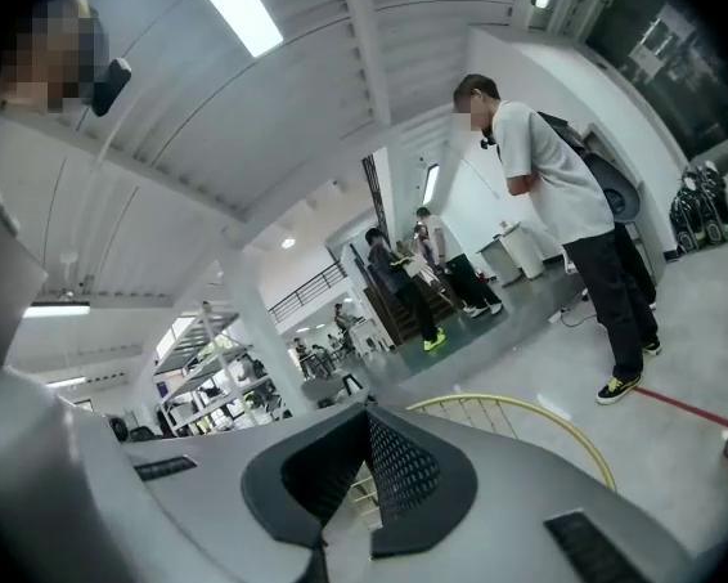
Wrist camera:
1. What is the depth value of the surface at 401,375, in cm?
195.0 centimetres
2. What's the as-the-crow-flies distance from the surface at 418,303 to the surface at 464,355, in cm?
75.3 centimetres
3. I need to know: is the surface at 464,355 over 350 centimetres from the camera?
no
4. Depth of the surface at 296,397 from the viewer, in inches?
68.3 inches
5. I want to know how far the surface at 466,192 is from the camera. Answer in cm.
302.1 centimetres
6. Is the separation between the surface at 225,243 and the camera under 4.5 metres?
yes
